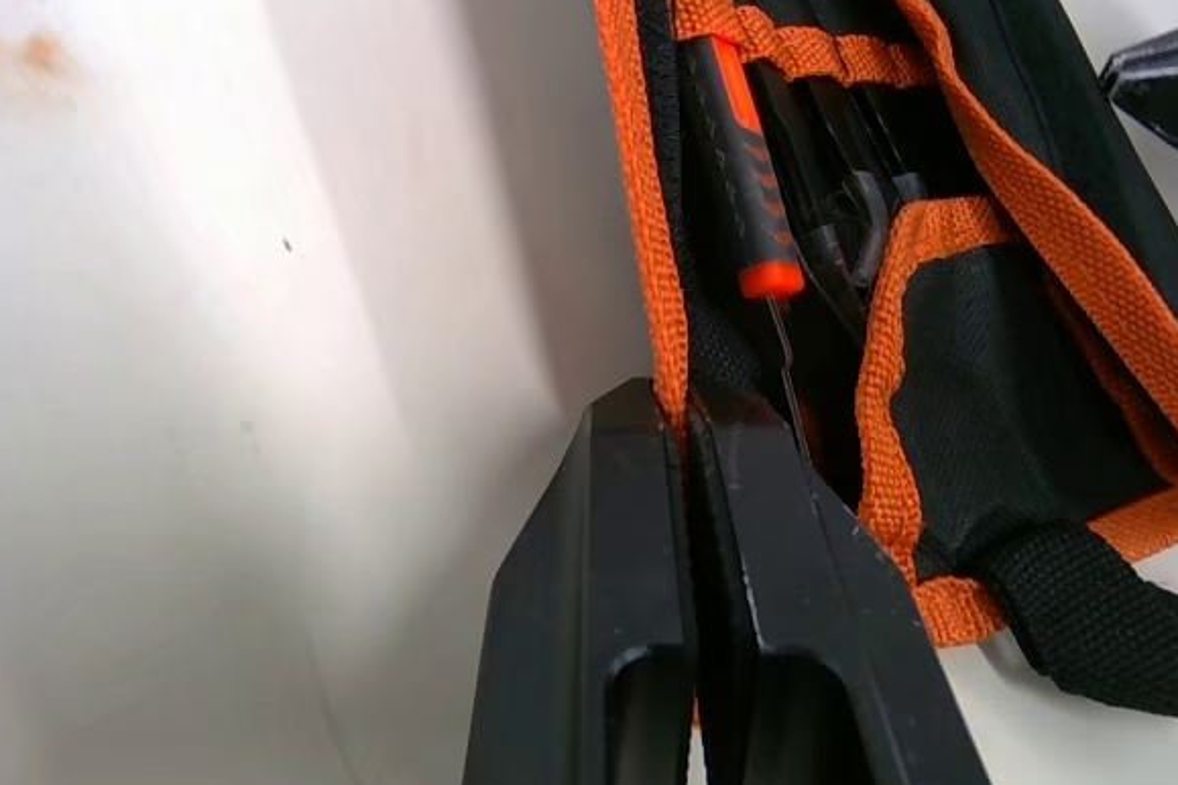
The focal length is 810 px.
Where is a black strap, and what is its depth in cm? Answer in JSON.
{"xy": [1115, 639], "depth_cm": 11.0}
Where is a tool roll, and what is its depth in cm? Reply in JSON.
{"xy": [857, 100], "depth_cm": 13.4}
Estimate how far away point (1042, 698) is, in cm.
12.0
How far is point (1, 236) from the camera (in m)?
0.083
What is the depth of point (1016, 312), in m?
0.127
